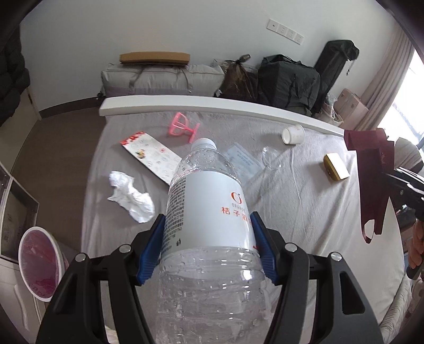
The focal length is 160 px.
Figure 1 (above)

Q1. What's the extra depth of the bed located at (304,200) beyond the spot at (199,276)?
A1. 30.3 cm

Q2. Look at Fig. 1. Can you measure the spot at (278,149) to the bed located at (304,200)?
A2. 16.9 cm

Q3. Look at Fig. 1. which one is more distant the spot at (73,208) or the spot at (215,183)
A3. the spot at (73,208)

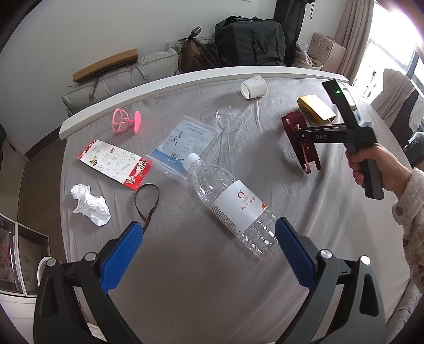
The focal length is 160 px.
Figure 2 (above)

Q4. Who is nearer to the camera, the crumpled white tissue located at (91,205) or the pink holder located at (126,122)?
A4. the crumpled white tissue

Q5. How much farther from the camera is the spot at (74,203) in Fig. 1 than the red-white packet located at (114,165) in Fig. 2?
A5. 38.1 cm

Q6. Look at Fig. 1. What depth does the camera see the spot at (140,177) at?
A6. 30.6 cm

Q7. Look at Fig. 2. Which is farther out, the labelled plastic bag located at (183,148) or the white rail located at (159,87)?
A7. the white rail

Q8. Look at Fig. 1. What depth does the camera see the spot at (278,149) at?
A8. 44.6 cm

